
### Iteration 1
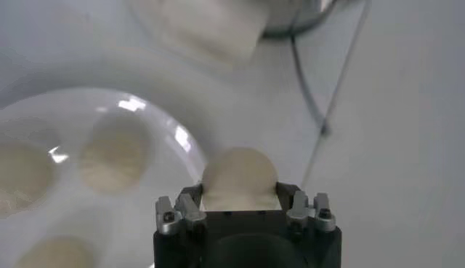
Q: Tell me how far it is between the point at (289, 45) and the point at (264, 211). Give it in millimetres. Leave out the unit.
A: 372
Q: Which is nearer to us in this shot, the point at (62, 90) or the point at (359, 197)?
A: point at (62, 90)
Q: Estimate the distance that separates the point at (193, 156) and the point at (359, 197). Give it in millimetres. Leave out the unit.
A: 388
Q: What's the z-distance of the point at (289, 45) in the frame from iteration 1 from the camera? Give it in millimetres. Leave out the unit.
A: 450
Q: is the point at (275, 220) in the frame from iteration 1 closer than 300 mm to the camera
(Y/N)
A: Y.

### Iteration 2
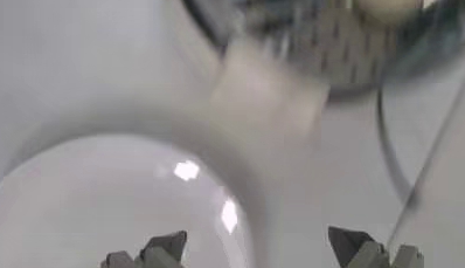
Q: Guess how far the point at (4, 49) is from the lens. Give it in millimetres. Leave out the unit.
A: 433
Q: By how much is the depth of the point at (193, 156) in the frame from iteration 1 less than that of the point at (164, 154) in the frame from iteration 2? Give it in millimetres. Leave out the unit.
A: 83
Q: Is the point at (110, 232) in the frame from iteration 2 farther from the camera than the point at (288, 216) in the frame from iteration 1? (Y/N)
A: Y.
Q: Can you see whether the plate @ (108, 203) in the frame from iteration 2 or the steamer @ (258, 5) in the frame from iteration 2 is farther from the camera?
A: plate
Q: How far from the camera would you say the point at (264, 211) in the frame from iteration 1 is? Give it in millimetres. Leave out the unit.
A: 166
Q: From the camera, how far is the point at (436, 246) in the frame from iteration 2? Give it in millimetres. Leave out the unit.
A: 536
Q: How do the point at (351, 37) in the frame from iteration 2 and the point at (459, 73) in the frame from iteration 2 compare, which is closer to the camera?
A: point at (351, 37) in the frame from iteration 2
